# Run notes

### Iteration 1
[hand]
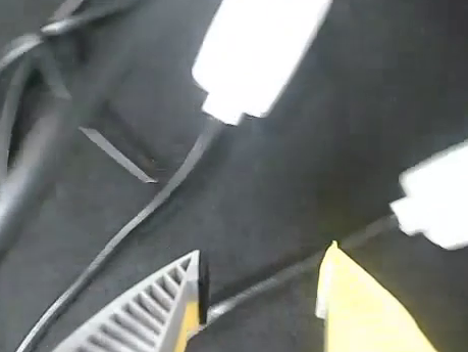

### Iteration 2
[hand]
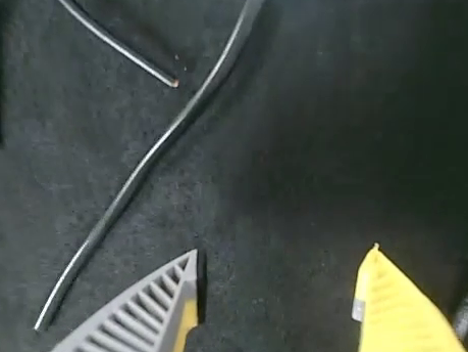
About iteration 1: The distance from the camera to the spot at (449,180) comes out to 15.9 centimeters.

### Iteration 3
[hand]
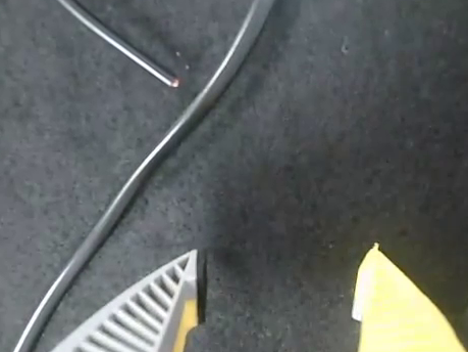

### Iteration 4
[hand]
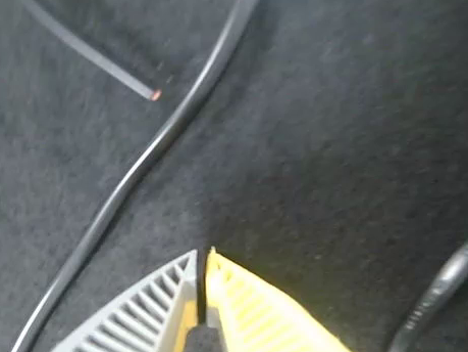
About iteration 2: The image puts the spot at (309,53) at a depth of 13.6 centimeters.
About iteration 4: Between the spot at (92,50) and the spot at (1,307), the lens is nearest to the spot at (92,50).
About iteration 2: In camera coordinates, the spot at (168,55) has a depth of 13.9 centimeters.
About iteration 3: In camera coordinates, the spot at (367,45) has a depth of 11.6 centimeters.
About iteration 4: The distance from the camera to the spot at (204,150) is 12.2 centimeters.
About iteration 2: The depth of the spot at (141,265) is 15.3 centimeters.
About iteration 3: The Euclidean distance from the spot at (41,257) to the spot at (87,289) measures 1.6 centimeters.
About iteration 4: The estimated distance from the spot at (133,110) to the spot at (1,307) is 7.1 centimeters.
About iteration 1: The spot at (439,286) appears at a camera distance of 18.3 centimeters.
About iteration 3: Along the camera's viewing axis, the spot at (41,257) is 13.4 centimeters out.
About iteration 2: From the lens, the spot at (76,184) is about 14.9 centimeters away.
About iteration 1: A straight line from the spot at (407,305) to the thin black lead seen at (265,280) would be 5.7 centimeters long.
